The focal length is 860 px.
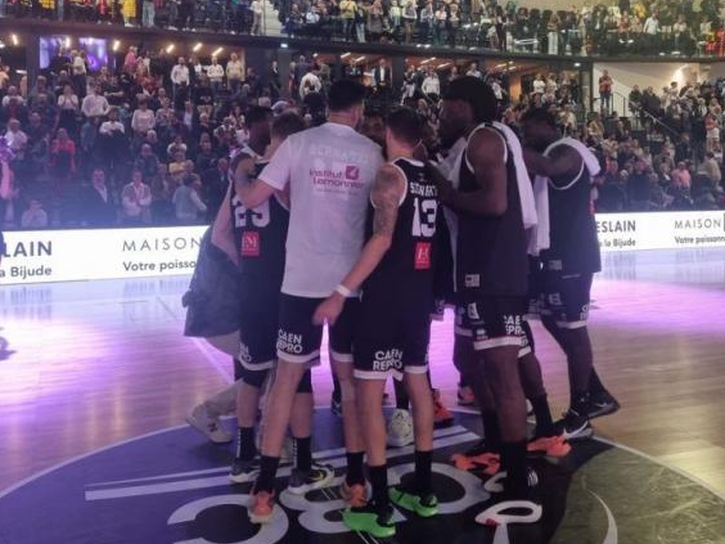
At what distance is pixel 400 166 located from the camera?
368 centimetres

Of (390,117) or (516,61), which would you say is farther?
(516,61)

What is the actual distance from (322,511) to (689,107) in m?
22.5

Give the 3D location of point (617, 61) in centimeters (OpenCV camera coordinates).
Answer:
(809, -669, 2716)

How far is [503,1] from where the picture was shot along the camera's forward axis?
29222mm

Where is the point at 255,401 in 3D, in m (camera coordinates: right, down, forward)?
(-0.54, 0.66, 4.34)

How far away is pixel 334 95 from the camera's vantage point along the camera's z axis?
3.82m

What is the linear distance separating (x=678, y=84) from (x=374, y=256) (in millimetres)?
26949

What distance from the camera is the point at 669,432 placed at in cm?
500

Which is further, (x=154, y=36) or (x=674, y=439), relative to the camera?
(x=154, y=36)

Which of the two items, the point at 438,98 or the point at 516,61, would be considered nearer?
the point at 438,98

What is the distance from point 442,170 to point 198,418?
2.00 m

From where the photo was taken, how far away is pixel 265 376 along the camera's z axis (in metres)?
4.30

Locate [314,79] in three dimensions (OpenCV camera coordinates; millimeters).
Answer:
(-1073, -4293, 19121)

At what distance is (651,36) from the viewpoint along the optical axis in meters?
27.2

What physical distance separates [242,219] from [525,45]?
2337cm

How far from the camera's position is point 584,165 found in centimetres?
484

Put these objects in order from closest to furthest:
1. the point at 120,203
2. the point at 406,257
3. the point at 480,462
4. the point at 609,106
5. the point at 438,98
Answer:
1. the point at 406,257
2. the point at 480,462
3. the point at 120,203
4. the point at 438,98
5. the point at 609,106

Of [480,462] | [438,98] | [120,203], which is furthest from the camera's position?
[438,98]

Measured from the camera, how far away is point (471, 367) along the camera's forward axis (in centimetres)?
435

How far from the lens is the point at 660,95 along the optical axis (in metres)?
27.3

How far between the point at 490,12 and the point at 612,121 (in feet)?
19.0

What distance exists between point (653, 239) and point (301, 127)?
14564 mm
